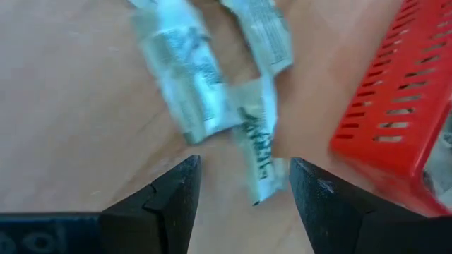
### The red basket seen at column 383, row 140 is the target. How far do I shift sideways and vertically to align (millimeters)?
Slide 61 millimeters right and 15 millimeters up.

